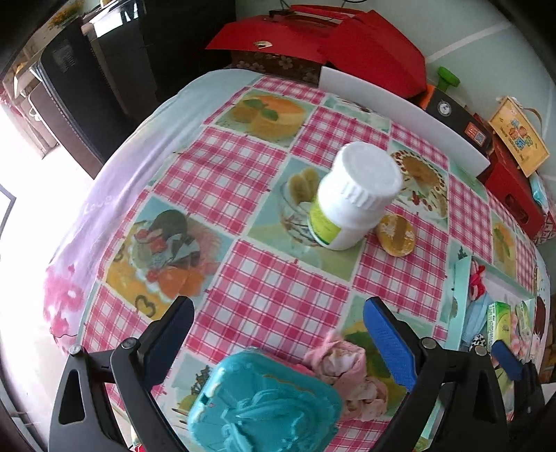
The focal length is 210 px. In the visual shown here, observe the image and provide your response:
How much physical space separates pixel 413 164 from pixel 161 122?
0.392 m

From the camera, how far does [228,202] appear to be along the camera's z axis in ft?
0.728

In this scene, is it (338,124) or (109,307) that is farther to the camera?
(338,124)

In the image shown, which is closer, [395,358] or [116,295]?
[395,358]

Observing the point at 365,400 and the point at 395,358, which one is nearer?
the point at 395,358

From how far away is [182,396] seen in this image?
0.151 metres

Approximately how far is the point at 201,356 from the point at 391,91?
0.494 m

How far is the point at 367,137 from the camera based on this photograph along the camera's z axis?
0.880ft

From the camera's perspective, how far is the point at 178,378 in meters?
0.158

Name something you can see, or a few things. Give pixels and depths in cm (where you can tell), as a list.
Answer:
- yellow case (517, 136)
- white board (399, 114): 30.7 cm
- white bottle (350, 201): 13.5 cm
- turquoise soft block (264, 407): 8.8 cm
- small orange lid (396, 234): 20.2 cm
- crumpled pink cloth (344, 368): 15.4 cm

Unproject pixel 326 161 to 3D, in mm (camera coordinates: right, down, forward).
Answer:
(61, -96, 249)

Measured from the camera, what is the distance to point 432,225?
22.6cm

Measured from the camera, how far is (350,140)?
10.41 inches

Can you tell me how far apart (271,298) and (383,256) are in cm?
12.7

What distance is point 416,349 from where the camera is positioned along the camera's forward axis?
6.2 centimetres

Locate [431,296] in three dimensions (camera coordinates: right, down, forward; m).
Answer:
(0.179, 0.067, 0.194)

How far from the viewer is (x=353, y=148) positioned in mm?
132

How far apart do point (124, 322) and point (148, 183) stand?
163 mm
